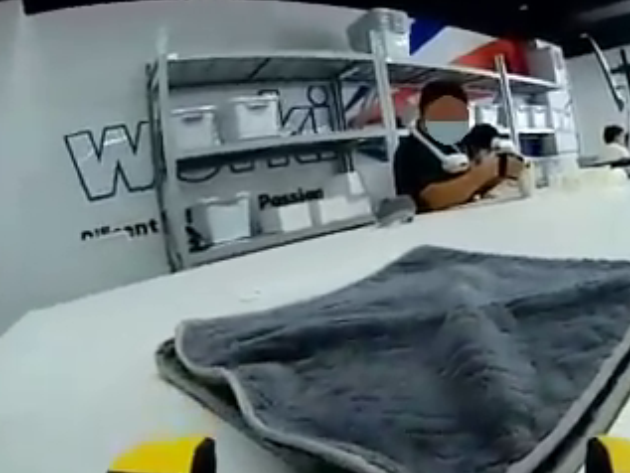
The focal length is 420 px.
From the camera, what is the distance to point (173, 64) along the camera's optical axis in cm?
244.3

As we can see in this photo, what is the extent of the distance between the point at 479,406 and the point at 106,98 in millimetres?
3259

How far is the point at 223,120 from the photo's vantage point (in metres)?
2.624

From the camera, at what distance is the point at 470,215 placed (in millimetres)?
1205

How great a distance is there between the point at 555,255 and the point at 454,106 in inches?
63.92

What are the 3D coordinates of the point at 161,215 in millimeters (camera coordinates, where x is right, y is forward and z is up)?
(-1143, 2969, 157)

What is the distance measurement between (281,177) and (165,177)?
103.0 cm

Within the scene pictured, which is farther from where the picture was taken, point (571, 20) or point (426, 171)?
point (571, 20)

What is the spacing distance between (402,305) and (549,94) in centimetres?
564.6

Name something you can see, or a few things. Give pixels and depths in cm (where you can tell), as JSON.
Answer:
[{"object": "table", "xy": [32, 426]}, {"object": "towel", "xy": [440, 366], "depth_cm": 20.8}, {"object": "seated person", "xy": [448, 157], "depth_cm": 171.4}]

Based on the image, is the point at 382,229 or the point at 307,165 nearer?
the point at 382,229

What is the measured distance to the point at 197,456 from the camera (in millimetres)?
97

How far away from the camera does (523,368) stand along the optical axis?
0.602ft

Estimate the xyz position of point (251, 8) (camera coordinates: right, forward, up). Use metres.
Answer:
(-0.671, 3.354, 2.003)

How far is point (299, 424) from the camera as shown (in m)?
0.184

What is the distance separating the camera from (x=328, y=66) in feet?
10.678

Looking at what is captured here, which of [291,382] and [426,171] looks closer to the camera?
[291,382]

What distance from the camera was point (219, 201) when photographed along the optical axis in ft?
8.729
